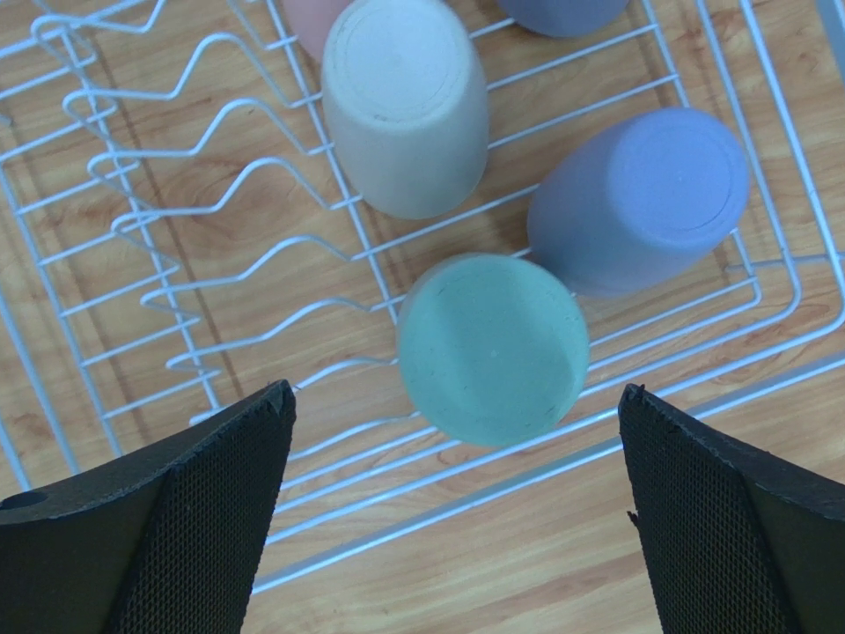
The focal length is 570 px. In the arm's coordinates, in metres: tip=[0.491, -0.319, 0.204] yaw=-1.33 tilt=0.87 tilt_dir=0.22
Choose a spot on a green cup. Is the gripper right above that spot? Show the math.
Green cup: at (495, 342)
Where the gripper would land: (454, 382)
Gap right in the picture ~ 0.012 m
Gap up in the picture ~ 0.012 m
Picture right, in the arm's axes = (cos(yaw), sin(yaw)) = (cos(-1.33), sin(-1.33)) = (0.238, -0.971)
Picture up, in the arm's axes = (-sin(yaw), cos(yaw)) = (0.971, 0.238)
Move = gap right * picture right + gap up * picture up = 0.012 * (0.238, -0.971) + 0.012 * (0.971, 0.238) = (0.015, -0.009) m
Target = tip + move = (0.491, -0.319) + (0.015, -0.009) = (0.506, -0.328) m
Distance to move = sqrt(0.015**2 + (-0.009)**2) = 0.017 m
Lined up (within 0.02 m)? 0.017 < 0.02, so yes
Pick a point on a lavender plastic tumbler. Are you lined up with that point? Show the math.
Lavender plastic tumbler: at (639, 203)
Where the gripper would land: (454, 382)
Gap right in the picture ~ 0.065 m
Gap up in the picture ~ 0.060 m
Picture right, in the arm's axes = (cos(yaw), sin(yaw)) = (cos(-1.33), sin(-1.33)) = (0.238, -0.971)
Picture up, in the arm's axes = (-sin(yaw), cos(yaw)) = (0.971, 0.238)
Move = gap right * picture right + gap up * picture up = 0.065 * (0.238, -0.971) + 0.060 * (0.971, 0.238) = (0.074, -0.049) m
Target = tip + move = (0.491, -0.319) + (0.074, -0.049) = (0.565, -0.368) m
Distance to move = sqrt(0.074**2 + (-0.049)**2) = 0.089 m
Lined up (within 0.02 m)? 0.089 >= 0.02, so no
